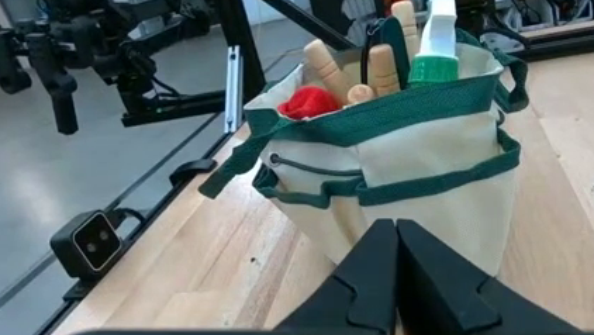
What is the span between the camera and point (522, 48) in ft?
2.14

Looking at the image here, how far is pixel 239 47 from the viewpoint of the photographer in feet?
2.52

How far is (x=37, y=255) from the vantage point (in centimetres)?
250.7

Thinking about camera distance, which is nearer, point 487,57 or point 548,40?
point 487,57

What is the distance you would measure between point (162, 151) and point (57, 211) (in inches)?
31.45

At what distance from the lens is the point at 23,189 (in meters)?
3.44

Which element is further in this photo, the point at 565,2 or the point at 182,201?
the point at 565,2

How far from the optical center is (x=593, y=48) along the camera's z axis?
0.61 m

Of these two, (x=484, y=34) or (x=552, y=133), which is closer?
(x=552, y=133)

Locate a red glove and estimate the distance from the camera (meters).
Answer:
(306,103), 0.302 meters

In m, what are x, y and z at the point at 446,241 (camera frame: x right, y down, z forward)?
(0.089, 0.044, 0.261)

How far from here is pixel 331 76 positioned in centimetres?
34.3

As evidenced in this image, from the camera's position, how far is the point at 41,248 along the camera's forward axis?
2.56 meters

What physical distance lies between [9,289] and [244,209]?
2.27m

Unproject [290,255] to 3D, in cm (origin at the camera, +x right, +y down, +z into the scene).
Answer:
(-0.4, 7.5, 39.2)

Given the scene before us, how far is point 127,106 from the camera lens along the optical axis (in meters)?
0.89

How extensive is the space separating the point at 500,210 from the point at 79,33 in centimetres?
73.6

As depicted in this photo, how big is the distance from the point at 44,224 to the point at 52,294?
0.83 m
